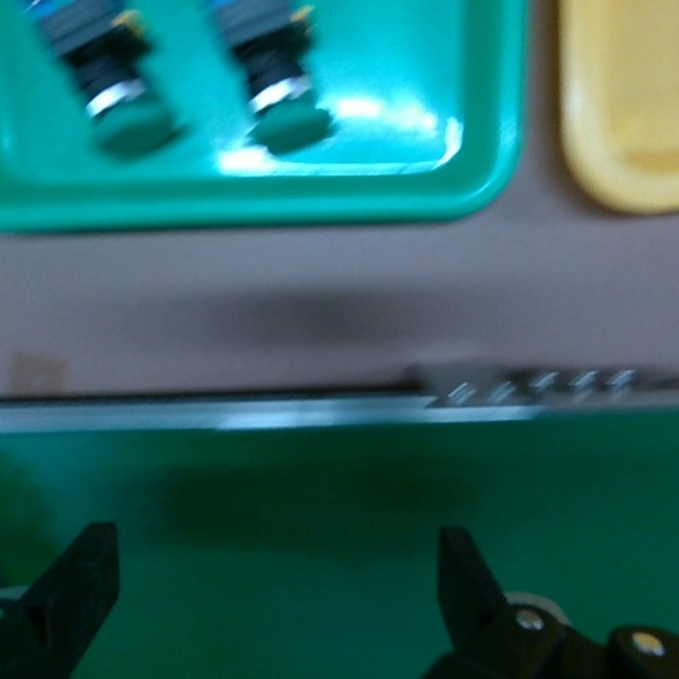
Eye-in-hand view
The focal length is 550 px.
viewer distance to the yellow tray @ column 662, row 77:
23 cm
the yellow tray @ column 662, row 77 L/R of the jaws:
right
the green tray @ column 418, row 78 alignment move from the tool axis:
6 cm right, 17 cm up
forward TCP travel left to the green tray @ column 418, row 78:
9 cm
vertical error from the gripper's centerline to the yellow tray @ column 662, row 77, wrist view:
16 cm up
